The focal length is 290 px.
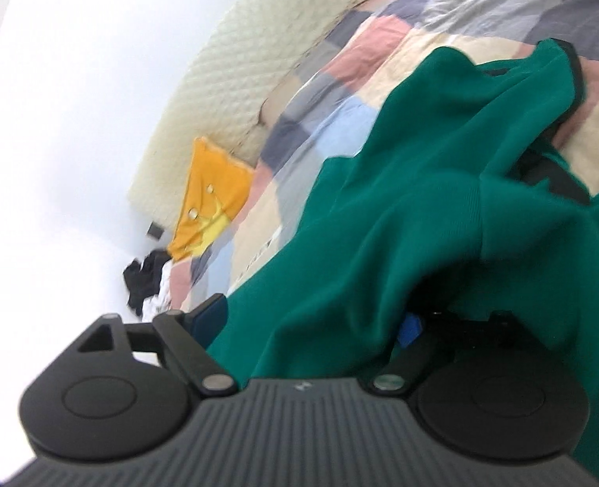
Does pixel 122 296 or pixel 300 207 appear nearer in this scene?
pixel 300 207

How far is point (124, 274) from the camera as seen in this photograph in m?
1.527

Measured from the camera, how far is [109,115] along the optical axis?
1133 mm

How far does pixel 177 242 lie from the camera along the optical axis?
1332mm

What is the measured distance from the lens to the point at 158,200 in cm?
136.2

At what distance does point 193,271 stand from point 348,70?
3.026ft

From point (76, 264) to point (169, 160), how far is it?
3.072ft

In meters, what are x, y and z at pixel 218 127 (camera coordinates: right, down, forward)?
(-0.344, -0.486, 1.122)

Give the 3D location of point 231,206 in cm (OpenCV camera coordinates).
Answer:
(-25.9, -13.8, 108.3)

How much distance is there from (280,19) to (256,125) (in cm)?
45.2

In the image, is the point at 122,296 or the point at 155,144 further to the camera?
the point at 122,296

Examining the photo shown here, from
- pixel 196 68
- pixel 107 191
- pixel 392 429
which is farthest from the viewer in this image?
pixel 107 191

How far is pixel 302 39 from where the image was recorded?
0.890 m

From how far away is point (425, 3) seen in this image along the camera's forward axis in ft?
1.679

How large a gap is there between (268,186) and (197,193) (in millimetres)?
477

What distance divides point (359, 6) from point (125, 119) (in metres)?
1.167

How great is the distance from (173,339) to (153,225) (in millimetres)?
1708

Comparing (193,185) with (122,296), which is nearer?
(193,185)

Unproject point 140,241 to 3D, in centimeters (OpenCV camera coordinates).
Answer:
(-100.8, 0.0, 165.1)

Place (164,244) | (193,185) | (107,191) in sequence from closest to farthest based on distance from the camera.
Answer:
(193,185), (107,191), (164,244)

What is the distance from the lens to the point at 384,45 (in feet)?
1.942

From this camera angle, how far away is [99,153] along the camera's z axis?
1.255 meters

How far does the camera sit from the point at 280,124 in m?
0.819
